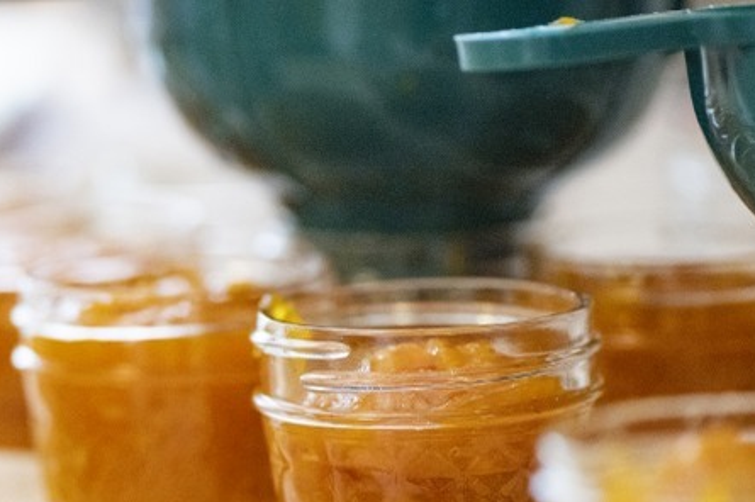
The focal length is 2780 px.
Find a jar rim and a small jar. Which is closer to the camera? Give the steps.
Jar rim: pixel (425, 294), depth ≈ 62.9 cm
Small jar: pixel (414, 428), depth ≈ 56.6 cm
Comparison: 56.6 < 62.9
Answer: small jar
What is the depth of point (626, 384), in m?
0.66
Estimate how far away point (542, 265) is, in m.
0.70
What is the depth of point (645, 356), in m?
0.65
